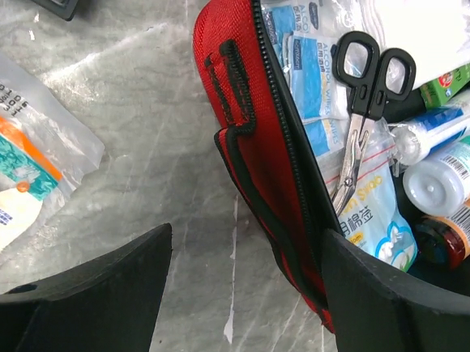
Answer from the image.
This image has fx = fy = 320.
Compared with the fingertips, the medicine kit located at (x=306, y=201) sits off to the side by 0.027 meters to the right.
